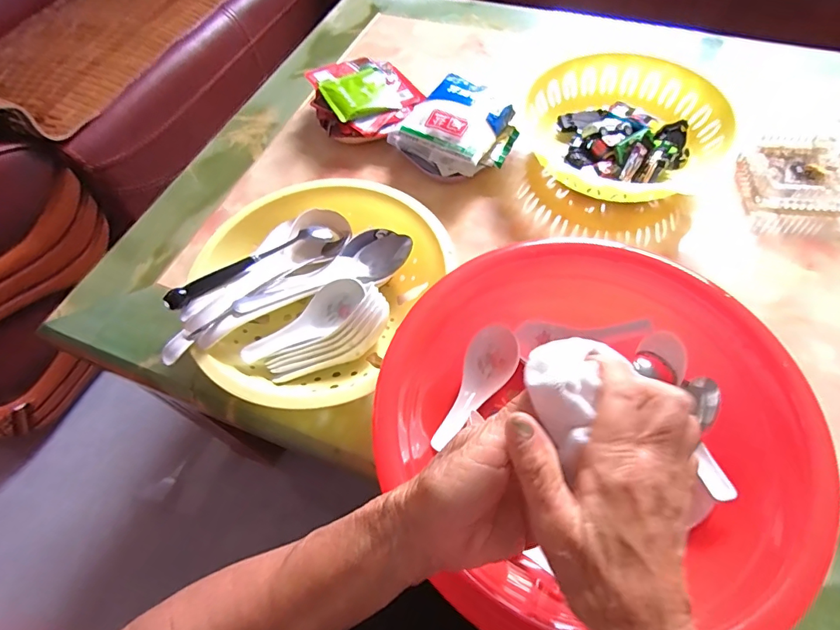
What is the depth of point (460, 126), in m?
0.552
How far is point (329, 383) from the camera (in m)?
0.429
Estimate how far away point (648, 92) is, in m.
0.535
